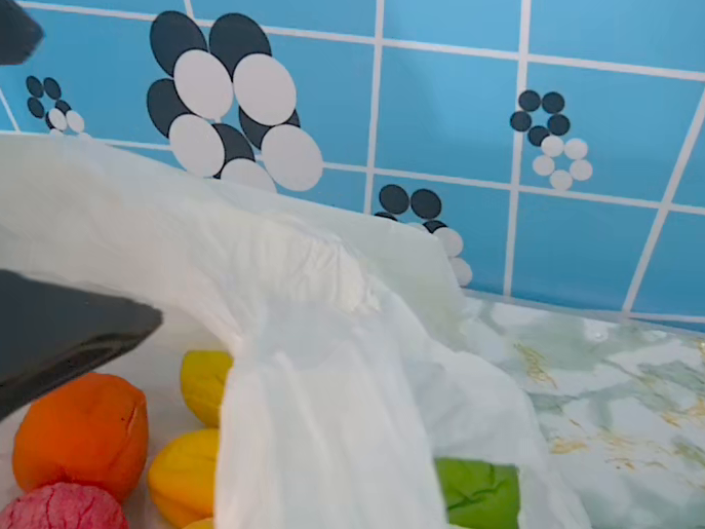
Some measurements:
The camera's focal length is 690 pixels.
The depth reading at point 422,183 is 20 in.
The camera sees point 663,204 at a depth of 18 in.
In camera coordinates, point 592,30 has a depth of 16 in.
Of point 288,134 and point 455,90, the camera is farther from point 288,134.
